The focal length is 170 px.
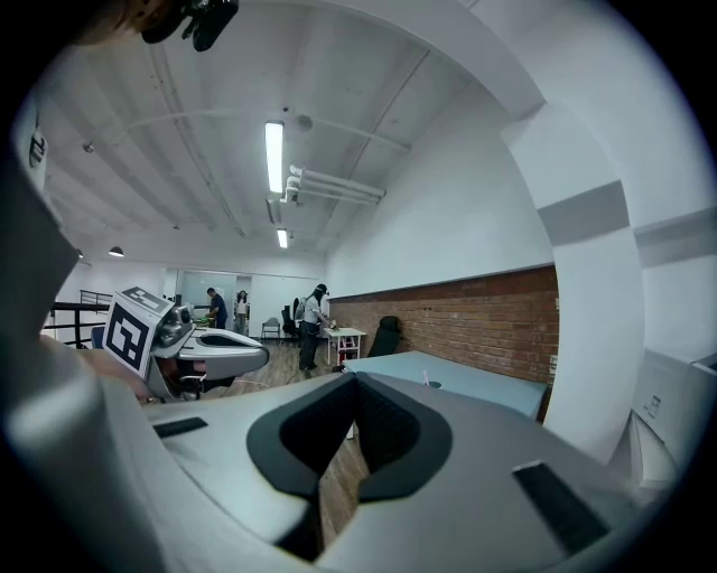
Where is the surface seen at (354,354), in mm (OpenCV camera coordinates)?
(-54, 1191, 2709)

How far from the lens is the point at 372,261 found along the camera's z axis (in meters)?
2.322

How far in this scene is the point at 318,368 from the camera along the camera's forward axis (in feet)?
9.110

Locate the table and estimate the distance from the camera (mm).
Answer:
(471, 386), 739 mm

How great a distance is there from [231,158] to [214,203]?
168.3 cm

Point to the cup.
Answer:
[434,384]

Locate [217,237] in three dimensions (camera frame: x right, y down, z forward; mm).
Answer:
(-4301, -1418, 4203)

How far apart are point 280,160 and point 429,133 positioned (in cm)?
159.4

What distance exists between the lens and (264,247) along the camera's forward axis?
15.389ft

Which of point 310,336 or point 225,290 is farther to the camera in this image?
point 225,290

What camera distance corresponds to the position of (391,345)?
5.540ft

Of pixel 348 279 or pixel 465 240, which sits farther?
pixel 348 279

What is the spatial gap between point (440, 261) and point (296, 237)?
4.267m

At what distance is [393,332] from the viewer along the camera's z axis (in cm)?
177.2

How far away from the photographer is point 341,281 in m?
3.648

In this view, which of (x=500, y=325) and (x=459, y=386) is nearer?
(x=459, y=386)

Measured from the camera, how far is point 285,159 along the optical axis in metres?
1.840

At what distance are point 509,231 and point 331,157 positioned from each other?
2183 mm

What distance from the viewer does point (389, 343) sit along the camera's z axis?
1.748 m
